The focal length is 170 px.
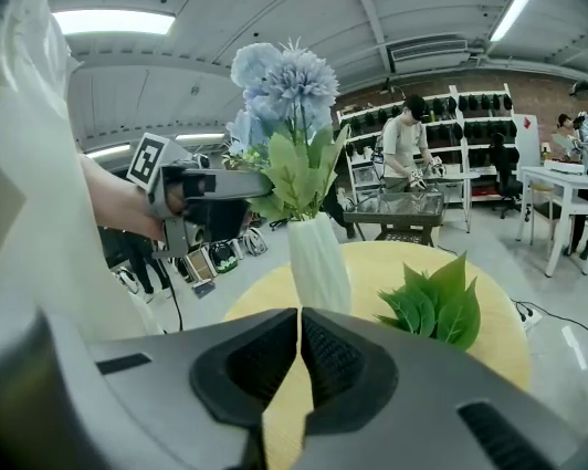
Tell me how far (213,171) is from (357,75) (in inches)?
158.45

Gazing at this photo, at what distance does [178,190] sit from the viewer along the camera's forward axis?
0.17 metres

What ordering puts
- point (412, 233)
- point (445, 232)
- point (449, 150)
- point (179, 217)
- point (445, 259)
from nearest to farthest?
point (179, 217)
point (445, 259)
point (412, 233)
point (445, 232)
point (449, 150)

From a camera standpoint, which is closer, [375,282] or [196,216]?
[196,216]

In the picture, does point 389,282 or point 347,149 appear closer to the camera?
point 389,282

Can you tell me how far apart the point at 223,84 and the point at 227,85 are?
80 millimetres

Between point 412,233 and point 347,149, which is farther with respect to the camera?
point 347,149

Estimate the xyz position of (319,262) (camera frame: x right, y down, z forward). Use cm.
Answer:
(2.9, 3.1, 18.3)

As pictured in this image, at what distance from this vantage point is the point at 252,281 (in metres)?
1.93

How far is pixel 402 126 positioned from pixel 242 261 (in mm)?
2611

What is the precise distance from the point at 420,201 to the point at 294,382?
1.25m

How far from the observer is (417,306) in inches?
7.30

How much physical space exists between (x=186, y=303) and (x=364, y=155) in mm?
3488

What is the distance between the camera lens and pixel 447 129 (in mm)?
1735

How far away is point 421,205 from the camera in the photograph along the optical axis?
0.90 m

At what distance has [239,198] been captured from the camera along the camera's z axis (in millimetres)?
183

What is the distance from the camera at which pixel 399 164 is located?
4.440ft

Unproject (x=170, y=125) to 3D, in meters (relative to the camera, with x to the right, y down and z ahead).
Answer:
(-2.663, -2.283, 2.708)

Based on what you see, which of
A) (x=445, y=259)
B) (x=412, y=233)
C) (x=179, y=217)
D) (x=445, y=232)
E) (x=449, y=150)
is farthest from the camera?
(x=449, y=150)

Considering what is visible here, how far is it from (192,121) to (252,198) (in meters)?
4.29

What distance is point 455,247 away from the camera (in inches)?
52.20

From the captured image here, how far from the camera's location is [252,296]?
43.7 cm

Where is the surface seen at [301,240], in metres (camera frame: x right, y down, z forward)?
(0.008, 0.006, 0.184)
